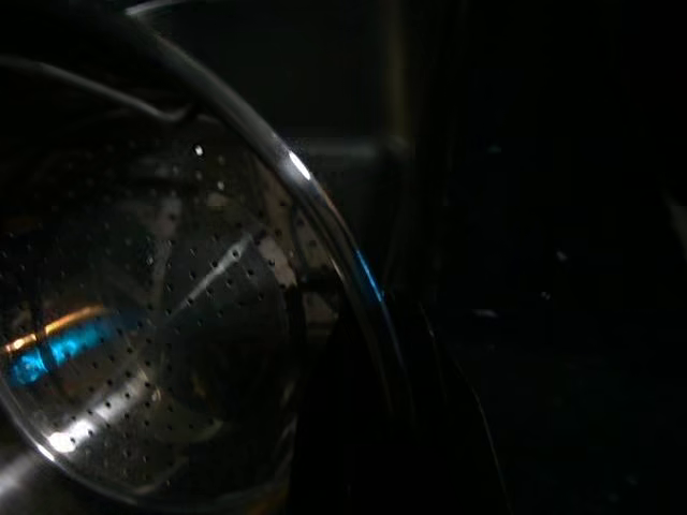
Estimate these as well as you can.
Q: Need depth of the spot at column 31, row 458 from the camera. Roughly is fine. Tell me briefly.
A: Maybe 149mm.
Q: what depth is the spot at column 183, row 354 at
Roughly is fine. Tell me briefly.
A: 134mm or so.
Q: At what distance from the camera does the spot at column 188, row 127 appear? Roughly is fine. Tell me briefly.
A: The camera is 109mm from the spot at column 188, row 127.
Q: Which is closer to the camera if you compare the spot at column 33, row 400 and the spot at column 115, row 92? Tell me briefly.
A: The spot at column 115, row 92 is closest.
